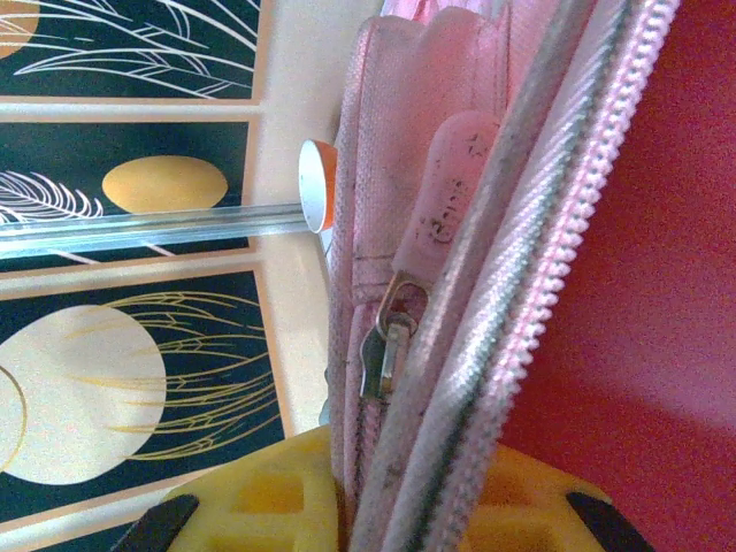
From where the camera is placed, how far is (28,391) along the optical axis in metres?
0.636

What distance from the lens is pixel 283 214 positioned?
0.846 m

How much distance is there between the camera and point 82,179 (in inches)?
25.08

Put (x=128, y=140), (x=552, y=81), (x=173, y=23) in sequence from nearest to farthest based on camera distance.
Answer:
(x=552, y=81), (x=173, y=23), (x=128, y=140)

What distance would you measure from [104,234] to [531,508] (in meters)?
0.817

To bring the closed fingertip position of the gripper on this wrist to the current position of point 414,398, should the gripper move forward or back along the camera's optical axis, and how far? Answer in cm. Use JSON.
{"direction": "back", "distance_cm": 3.4}

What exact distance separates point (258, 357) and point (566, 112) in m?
0.742

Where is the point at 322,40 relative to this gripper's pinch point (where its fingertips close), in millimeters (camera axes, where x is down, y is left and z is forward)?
(-312, 54, 429)

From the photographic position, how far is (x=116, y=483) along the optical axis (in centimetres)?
62.8

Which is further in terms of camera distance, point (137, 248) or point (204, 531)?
point (137, 248)

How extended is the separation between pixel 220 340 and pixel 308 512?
2.385 feet

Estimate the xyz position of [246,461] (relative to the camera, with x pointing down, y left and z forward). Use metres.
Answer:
(0.030, 0.020, 0.075)

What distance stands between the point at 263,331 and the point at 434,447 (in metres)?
0.742

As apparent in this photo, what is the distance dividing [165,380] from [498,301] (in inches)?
29.02

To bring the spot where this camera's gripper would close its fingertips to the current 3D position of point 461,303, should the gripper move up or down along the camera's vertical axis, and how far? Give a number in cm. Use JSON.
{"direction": "up", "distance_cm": 3.2}

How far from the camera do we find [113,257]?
74.2 cm

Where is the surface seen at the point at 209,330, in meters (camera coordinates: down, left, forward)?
(0.082, 0.260, 0.747)

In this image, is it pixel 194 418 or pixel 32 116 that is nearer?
pixel 32 116

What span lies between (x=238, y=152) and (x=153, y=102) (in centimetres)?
14.5

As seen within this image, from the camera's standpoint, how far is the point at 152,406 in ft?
2.225

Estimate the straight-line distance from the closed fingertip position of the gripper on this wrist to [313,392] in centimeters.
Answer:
68.3

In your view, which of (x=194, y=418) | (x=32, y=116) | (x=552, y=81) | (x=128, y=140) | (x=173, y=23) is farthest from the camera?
(x=194, y=418)

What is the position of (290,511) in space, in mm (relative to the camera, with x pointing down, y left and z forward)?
(37, 12, 72)

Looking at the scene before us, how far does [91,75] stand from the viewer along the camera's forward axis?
1.620ft

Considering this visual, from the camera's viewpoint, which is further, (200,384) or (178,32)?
(200,384)

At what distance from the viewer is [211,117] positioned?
1.955ft

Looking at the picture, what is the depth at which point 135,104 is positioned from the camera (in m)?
0.544
